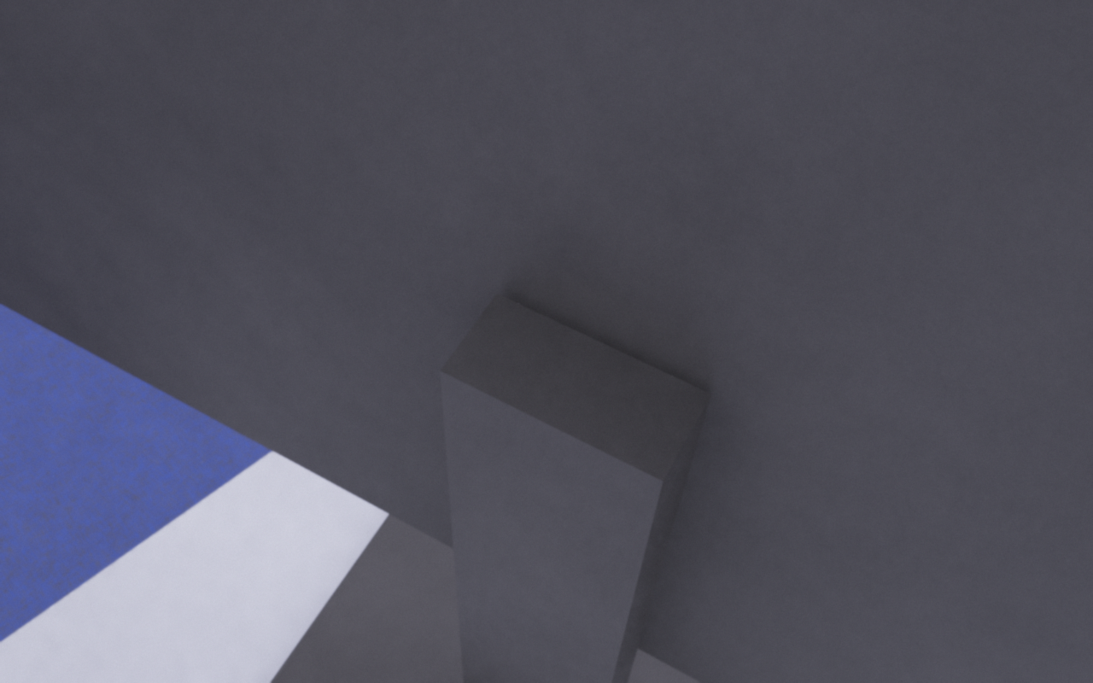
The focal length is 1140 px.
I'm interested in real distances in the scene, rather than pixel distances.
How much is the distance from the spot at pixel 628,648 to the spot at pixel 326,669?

Best guess: 7.3 in.

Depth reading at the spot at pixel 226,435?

About 57.0 in from the camera.

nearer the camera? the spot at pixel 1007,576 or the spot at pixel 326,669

It looks like the spot at pixel 1007,576 is nearer.

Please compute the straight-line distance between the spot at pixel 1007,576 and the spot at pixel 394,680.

About 11.9 in.

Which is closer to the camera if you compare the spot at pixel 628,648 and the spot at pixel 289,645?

The nearer one is the spot at pixel 628,648.

